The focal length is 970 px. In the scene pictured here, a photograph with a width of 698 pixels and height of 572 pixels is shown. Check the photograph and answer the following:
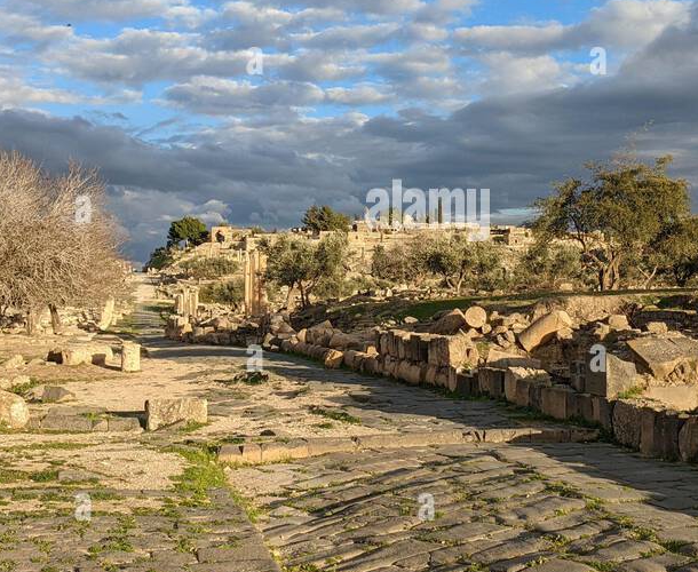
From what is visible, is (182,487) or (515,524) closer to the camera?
(515,524)

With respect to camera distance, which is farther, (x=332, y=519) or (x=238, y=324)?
(x=238, y=324)

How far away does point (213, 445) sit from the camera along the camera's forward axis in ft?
49.6

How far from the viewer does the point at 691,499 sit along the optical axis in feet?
30.5

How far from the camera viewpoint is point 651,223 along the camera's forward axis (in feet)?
141

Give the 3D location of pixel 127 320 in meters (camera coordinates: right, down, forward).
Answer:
(-16.47, 2.60, 74.74)

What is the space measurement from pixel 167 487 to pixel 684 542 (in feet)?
21.6

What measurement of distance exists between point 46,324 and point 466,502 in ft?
160

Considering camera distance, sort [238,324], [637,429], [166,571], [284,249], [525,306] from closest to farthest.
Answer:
[166,571] → [637,429] → [525,306] → [238,324] → [284,249]

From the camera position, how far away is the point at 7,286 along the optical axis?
23.8 metres

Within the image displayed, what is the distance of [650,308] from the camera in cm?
2821

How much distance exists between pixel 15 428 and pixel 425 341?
34.3 ft

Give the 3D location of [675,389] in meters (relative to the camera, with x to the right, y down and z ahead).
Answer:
(4.72, 1.50, 13.76)

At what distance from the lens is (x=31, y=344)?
1551 inches

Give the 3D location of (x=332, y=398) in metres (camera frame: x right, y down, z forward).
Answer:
(-0.34, 2.47, 21.57)

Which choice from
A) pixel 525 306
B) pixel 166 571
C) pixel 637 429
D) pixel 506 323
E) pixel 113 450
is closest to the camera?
pixel 166 571

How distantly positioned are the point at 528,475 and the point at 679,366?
4.52 m

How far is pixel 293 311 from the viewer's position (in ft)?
173

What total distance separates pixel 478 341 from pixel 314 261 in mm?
38502

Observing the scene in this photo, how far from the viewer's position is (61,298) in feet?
80.4

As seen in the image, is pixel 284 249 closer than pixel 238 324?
No

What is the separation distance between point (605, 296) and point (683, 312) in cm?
668

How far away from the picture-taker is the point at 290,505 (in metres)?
11.4
